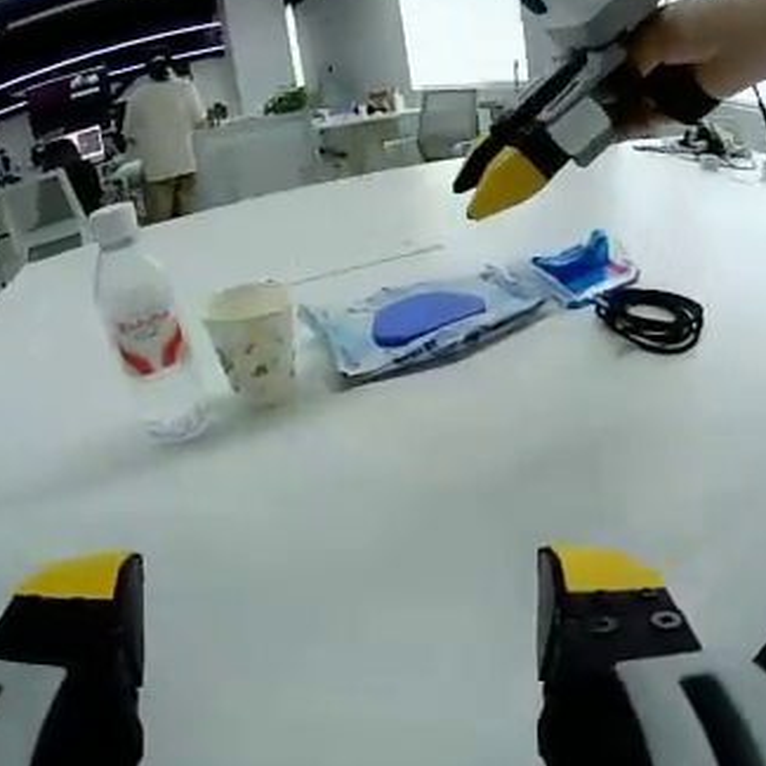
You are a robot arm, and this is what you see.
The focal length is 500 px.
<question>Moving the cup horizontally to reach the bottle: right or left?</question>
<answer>left</answer>
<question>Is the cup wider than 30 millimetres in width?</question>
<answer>yes</answer>
